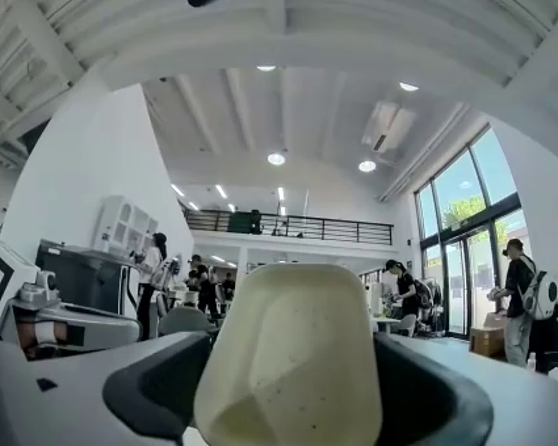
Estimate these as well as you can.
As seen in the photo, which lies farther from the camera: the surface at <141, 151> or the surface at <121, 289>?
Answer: the surface at <141, 151>
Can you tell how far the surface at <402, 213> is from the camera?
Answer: 6.02 metres
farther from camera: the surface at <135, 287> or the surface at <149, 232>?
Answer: the surface at <149, 232>
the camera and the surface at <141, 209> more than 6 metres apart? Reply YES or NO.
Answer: NO
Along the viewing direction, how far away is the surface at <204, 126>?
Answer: 5.81 metres
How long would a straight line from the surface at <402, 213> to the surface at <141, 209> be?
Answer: 7.11 metres
